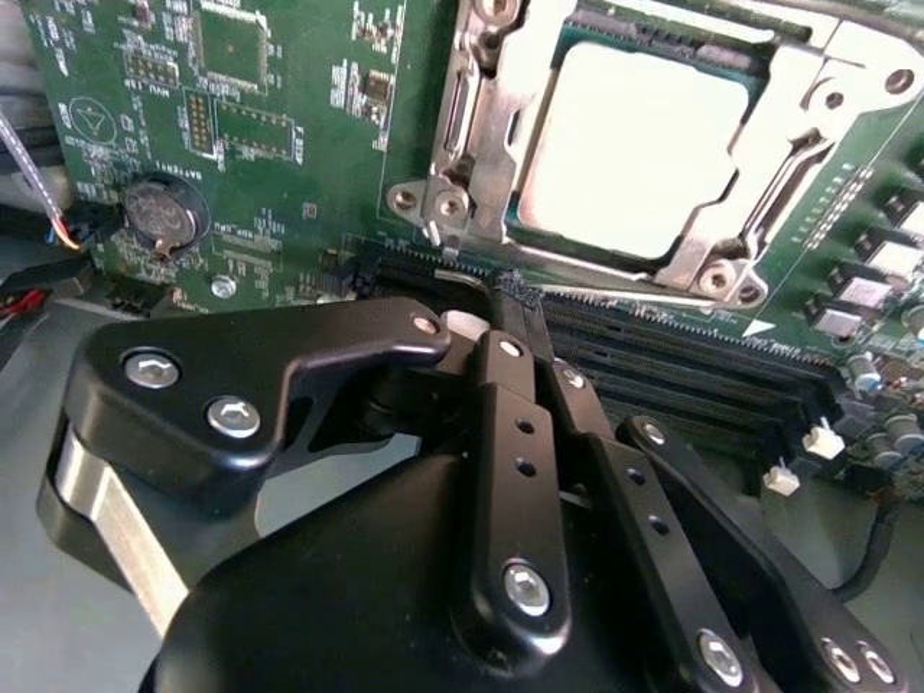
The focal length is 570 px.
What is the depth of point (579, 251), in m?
0.146
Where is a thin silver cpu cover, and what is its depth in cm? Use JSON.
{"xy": [640, 129], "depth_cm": 12.0}
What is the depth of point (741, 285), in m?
0.147
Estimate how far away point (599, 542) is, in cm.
8.6
